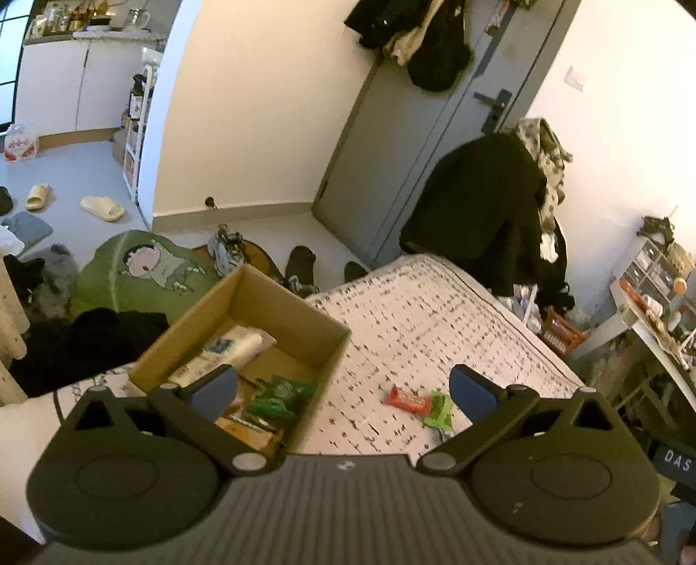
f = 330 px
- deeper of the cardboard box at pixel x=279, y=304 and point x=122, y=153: point x=122, y=153
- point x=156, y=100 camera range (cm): 90.1
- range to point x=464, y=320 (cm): 61.7
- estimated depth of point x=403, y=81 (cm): 122.9
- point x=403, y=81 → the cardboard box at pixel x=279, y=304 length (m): 1.330
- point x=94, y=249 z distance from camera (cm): 91.5
